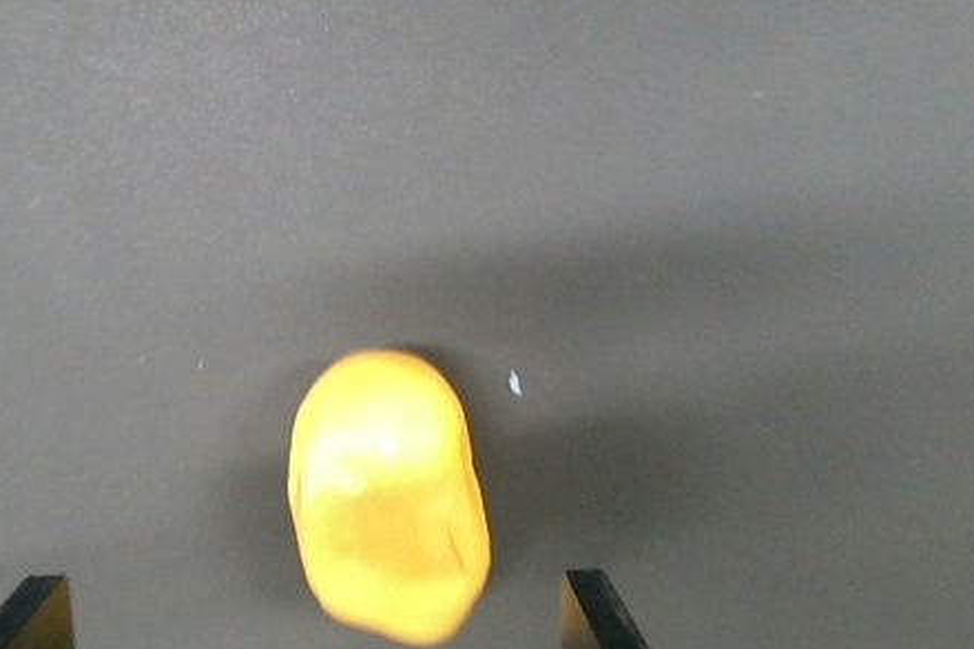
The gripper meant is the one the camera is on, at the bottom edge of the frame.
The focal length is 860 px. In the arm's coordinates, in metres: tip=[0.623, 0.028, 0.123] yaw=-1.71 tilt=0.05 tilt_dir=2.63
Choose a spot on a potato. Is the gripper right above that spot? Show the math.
Potato: at (386, 495)
Going straight down, the gripper lands at: (344, 478)
Error right in the picture ≈ 0.013 m
Error up in the picture ≈ -0.005 m
Picture right, in the arm's axes = (cos(yaw), sin(yaw)) = (cos(-1.71), sin(-1.71)) = (-0.139, -0.990)
Picture up, in the arm's axes = (-sin(yaw), cos(yaw)) = (0.990, -0.139)
Move = error right * picture right + error up * picture up = 0.013 * (-0.139, -0.990) + (-0.005) * (0.990, -0.139) = (-0.007, -0.012) m
Goal = tip + move = (0.623, 0.028) + (-0.007, -0.012) = (0.616, 0.016) m
Length of the move = sqrt((-0.007)^2 + (-0.012)^2) = 0.014 m
Lined up (within 0.02 m)? 0.014 < 0.02, so yes
